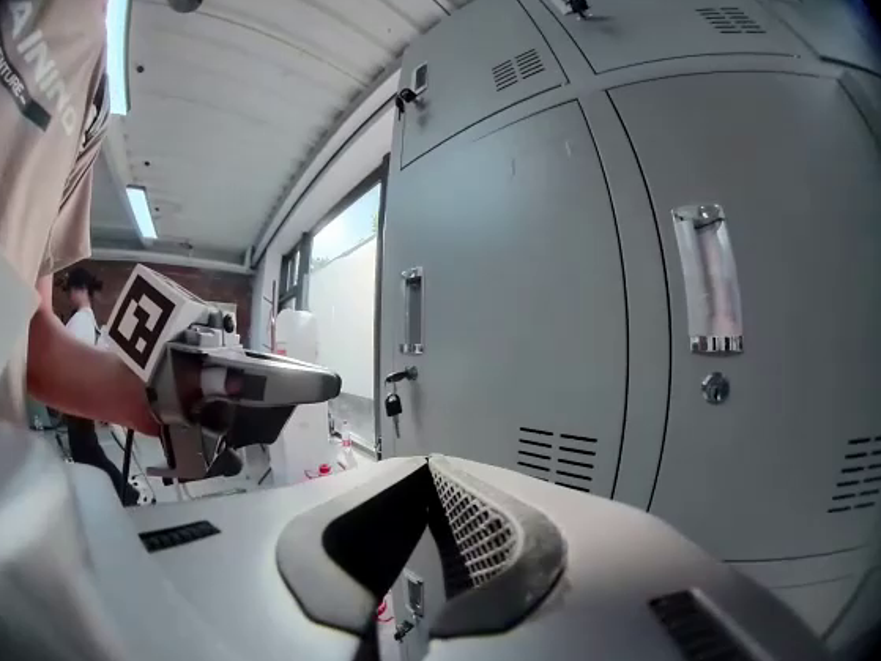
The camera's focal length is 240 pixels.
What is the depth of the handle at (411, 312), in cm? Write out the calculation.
Actual size ~ 10.9 cm
Edge pixels: (411, 268), (411, 354)
Apparent size = 354 - 268 = 86 px
Depth = focal length * actual size / apparent size = 240 * 10.9 / 86 = 30.4 cm
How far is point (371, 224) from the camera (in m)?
1.757
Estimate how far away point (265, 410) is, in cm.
18.0
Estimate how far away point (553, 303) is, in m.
0.184
